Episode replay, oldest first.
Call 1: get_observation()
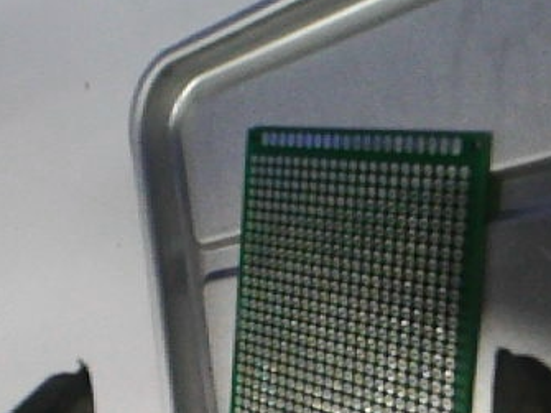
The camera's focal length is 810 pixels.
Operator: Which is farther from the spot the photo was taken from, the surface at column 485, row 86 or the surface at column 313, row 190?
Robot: the surface at column 313, row 190
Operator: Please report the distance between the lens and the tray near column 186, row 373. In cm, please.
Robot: 19.3 centimeters
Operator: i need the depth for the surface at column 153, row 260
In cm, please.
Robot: 19.6 centimeters
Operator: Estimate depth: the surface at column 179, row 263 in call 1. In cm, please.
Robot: 19.8 centimeters
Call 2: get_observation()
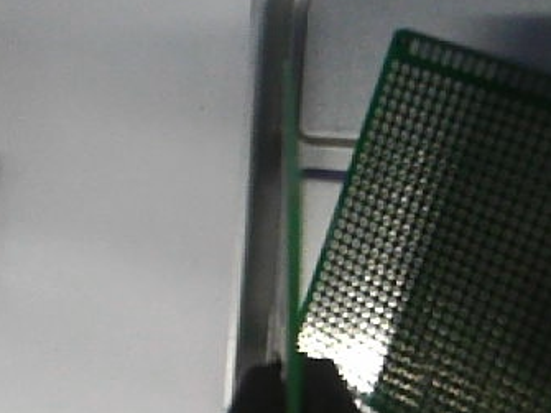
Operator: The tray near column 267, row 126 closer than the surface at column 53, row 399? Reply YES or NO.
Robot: YES
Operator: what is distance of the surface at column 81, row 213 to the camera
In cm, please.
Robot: 23.6 centimeters
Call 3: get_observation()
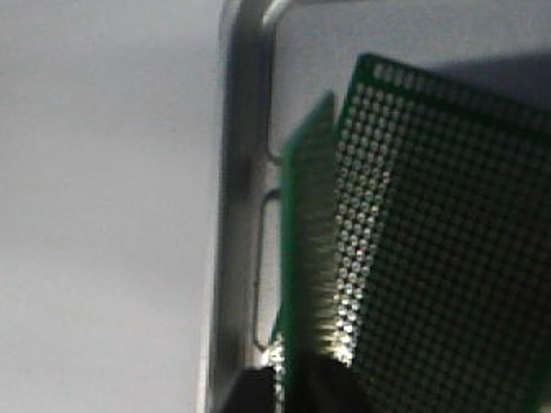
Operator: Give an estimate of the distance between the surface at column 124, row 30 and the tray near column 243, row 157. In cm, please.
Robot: 5.9 centimeters
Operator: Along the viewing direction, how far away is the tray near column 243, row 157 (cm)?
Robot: 18.6 centimeters
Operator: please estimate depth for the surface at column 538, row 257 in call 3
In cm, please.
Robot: 14.6 centimeters
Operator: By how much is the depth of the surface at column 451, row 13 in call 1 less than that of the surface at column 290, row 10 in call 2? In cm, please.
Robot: 3.1 centimeters
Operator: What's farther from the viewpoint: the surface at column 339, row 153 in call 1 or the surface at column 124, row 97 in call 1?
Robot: the surface at column 124, row 97 in call 1
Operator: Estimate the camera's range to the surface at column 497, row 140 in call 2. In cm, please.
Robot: 15.2 centimeters
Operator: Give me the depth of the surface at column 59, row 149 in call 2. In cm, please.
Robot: 24.2 centimeters
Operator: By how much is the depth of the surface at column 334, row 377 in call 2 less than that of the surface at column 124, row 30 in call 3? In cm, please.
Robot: 11.0 centimeters
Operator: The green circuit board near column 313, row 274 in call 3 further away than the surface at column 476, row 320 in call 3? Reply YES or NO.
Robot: NO
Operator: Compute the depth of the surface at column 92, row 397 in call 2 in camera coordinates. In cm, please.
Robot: 23.3 centimeters
